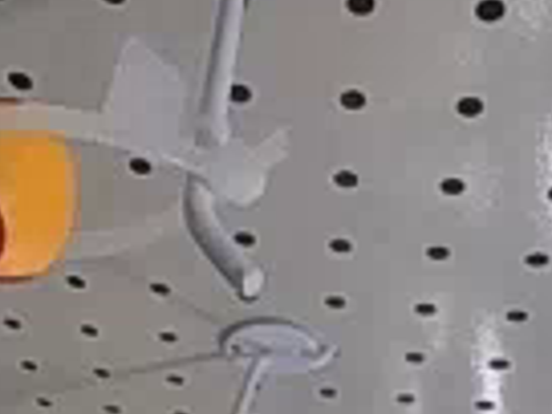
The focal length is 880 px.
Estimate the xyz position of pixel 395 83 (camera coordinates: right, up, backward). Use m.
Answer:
(0.029, 0.031, -0.219)

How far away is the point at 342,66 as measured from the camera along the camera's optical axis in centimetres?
21.7

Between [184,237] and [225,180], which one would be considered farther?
[184,237]

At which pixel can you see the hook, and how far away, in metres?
(237, 2), 0.156 metres

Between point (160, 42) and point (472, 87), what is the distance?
0.253ft

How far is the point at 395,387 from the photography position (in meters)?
0.326

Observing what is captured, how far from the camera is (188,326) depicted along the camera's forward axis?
1.014 feet

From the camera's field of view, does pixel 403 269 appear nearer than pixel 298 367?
Yes

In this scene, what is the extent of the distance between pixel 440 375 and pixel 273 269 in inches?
3.20

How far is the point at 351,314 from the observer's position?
294mm

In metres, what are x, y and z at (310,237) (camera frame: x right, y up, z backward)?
(0.010, -0.009, -0.266)

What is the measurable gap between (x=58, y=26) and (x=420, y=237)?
0.391ft

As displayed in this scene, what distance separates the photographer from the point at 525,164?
23.5cm

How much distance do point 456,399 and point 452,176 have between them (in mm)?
119

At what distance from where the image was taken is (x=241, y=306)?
0.296 metres

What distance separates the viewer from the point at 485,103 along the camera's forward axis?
22.2 cm

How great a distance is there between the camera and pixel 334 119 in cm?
23.0

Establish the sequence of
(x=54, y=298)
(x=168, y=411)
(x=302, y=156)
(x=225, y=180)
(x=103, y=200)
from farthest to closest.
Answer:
(x=168, y=411) → (x=54, y=298) → (x=103, y=200) → (x=302, y=156) → (x=225, y=180)
